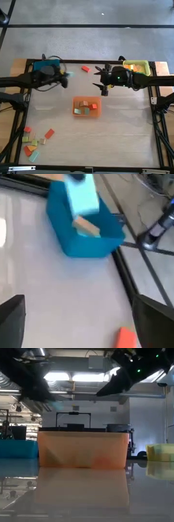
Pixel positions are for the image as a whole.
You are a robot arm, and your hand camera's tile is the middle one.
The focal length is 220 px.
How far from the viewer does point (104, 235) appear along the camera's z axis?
0.518 m

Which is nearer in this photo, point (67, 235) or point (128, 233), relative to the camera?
point (67, 235)

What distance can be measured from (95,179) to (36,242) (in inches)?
107.36

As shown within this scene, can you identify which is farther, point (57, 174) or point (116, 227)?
point (57, 174)

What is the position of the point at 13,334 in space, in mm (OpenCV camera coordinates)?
(-29, 29, 81)

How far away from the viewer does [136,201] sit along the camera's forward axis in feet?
9.913

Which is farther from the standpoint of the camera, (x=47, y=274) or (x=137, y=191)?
(x=137, y=191)

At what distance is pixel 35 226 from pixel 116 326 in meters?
0.265

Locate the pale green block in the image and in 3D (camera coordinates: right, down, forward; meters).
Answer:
[80,191], at (-0.007, -0.071, 0.226)

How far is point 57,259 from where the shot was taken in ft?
1.418

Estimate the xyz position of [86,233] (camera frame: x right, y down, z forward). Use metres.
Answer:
(-0.003, -0.062, 0.493)

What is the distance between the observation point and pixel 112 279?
18.34 inches

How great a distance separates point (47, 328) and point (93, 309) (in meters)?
0.098

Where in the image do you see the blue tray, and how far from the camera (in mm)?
(102, 243), 444 mm

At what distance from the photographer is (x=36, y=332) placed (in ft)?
1.012

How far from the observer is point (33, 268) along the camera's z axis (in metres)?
0.387

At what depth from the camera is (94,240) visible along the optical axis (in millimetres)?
426

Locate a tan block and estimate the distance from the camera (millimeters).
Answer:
(86, 226), 492 millimeters

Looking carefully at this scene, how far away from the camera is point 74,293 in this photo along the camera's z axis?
394 millimetres

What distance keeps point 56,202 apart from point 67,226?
0.244 ft
